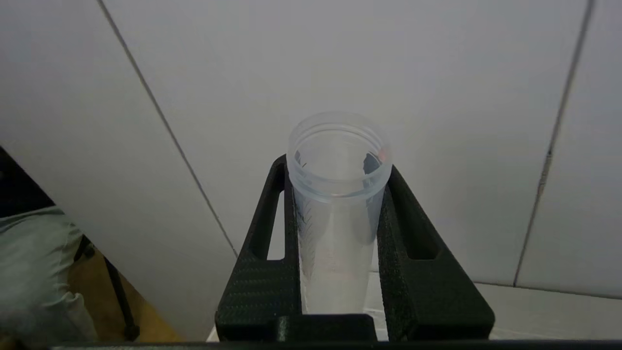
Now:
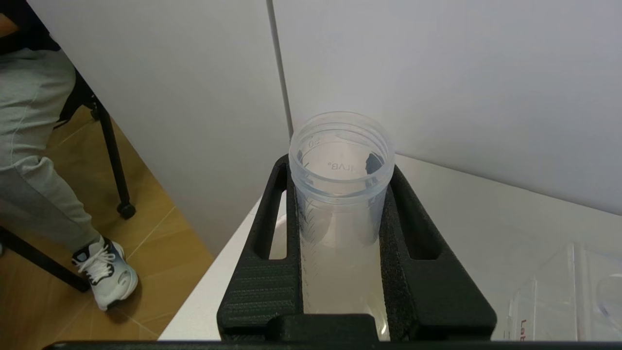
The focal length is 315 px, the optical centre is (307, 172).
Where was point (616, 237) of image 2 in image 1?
hidden
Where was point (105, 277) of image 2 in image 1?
out of view
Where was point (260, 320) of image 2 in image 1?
on the gripper
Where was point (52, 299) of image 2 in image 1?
out of view
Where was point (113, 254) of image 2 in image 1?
out of view
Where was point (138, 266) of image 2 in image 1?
out of view
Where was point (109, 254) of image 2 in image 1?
out of view
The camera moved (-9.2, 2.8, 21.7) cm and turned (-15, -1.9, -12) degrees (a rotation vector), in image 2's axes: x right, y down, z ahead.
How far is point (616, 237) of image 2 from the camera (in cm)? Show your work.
In image 1: hidden, so can't triangulate
Estimated depth ≈ 22.8 cm
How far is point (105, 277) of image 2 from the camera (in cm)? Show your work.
In image 1: out of view, so can't triangulate
Estimated depth ≈ 101.3 cm
